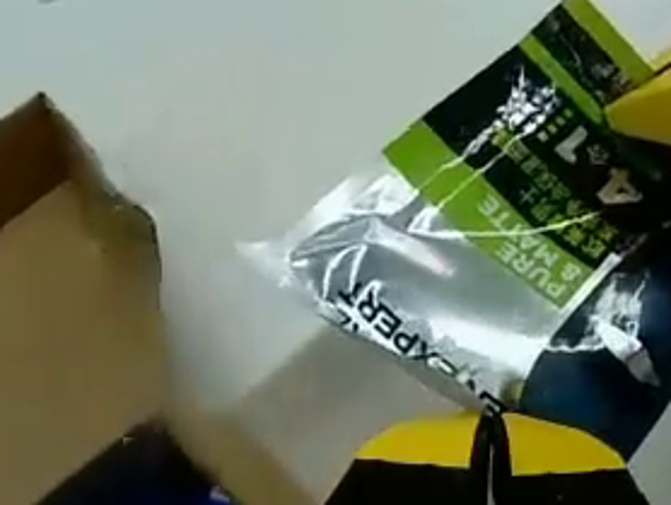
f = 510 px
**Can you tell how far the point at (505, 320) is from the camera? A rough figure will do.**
14 centimetres

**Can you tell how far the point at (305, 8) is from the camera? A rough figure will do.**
28 centimetres

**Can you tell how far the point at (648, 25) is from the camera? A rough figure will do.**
30 centimetres

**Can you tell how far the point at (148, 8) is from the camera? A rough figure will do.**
28 centimetres

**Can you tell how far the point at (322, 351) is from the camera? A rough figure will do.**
20 centimetres

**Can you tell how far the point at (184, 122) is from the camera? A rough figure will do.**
24 centimetres

